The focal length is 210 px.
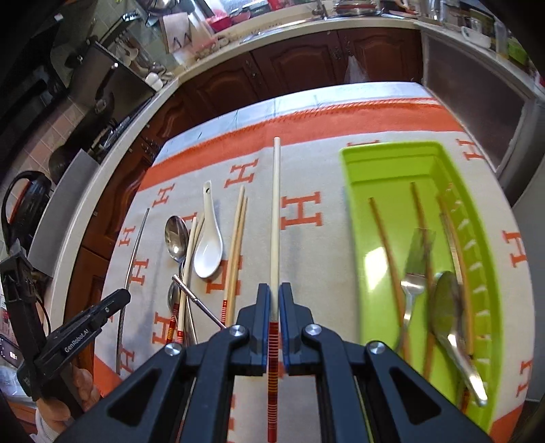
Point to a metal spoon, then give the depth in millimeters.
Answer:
(175,235), 255 millimeters

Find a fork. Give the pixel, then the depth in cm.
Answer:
(412, 283), 14.4 cm

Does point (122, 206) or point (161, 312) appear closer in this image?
point (161, 312)

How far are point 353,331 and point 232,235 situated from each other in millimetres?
167

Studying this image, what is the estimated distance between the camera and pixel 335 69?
646mm

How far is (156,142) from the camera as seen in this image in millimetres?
616

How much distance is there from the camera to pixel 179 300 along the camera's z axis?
0.225 m

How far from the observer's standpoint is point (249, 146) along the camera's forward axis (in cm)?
31.8

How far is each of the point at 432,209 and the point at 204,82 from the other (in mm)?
984

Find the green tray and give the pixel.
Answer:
[354,211]

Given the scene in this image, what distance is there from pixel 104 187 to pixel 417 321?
0.662 meters

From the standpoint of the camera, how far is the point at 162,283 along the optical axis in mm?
251

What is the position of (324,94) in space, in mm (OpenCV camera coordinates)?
(102, -277, 337)

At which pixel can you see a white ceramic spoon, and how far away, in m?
(208, 252), 0.241 m

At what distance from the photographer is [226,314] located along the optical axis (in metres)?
0.195

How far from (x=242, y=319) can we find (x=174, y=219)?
217 millimetres

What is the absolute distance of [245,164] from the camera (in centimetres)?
29.8

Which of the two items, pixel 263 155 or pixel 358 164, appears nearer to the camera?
pixel 358 164

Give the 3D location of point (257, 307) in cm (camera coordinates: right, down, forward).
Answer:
(-0.8, 3.6, 9.9)

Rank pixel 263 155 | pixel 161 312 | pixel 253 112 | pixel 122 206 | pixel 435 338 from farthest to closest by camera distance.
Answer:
pixel 122 206, pixel 253 112, pixel 263 155, pixel 161 312, pixel 435 338

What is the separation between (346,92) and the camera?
12.53 inches
